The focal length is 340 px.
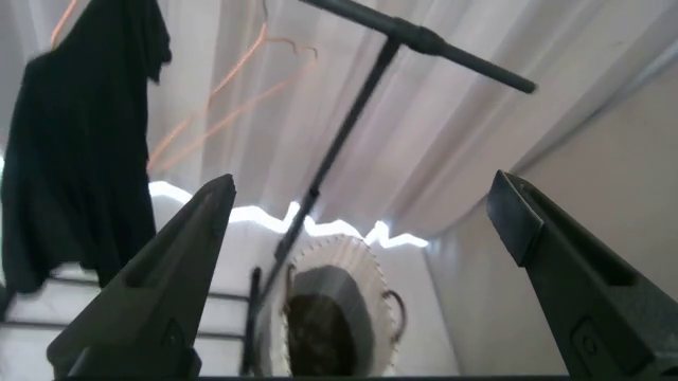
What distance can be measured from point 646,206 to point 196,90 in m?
1.412

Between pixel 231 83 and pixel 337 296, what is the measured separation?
2.637ft

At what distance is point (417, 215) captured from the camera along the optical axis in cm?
163.6

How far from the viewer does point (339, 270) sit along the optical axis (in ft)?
3.764

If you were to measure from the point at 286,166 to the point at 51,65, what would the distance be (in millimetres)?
905

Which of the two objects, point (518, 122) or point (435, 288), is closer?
point (518, 122)

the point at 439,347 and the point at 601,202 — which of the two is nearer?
the point at 601,202

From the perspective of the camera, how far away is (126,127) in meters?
0.625

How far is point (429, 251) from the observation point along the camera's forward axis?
1.768m

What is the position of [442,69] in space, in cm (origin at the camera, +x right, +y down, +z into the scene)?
(32.9, -38.1, 104.8)

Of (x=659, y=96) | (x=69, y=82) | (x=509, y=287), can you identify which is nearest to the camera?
(x=69, y=82)

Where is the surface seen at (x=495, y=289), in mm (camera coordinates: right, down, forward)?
(647, 392, 1377)

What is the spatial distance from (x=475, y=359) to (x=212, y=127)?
1371 mm

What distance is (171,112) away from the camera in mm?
1141

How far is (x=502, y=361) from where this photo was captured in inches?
50.26

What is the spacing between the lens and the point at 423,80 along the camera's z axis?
1.081 m

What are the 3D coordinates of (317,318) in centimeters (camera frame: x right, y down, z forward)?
(-6.6, 45.3, 123.4)

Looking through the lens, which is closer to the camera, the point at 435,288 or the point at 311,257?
the point at 311,257

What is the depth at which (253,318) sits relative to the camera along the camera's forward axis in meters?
1.223

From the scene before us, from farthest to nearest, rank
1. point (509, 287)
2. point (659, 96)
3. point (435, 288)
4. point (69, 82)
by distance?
1. point (435, 288)
2. point (509, 287)
3. point (659, 96)
4. point (69, 82)

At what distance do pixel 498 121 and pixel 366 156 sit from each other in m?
0.494

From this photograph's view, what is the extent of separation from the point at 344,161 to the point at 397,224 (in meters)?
0.525

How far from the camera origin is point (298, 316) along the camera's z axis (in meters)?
1.222
